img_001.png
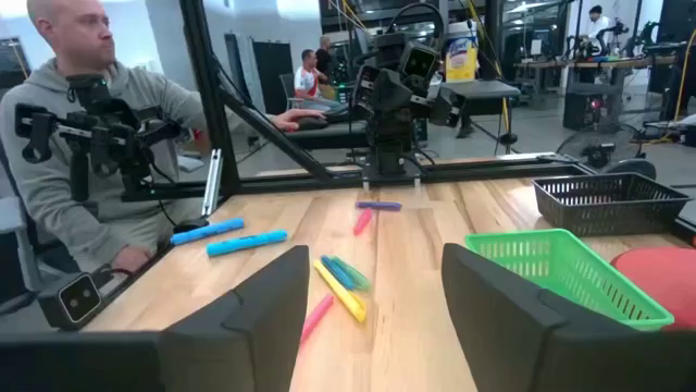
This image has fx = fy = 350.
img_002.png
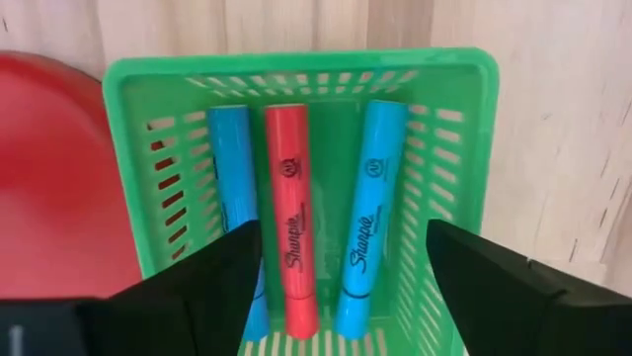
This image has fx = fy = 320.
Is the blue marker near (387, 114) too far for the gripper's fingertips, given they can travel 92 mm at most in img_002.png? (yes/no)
no
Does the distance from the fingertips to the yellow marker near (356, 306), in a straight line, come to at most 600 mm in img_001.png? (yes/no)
yes
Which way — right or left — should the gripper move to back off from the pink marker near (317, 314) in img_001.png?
right
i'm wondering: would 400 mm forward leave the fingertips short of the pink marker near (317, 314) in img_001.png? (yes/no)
no
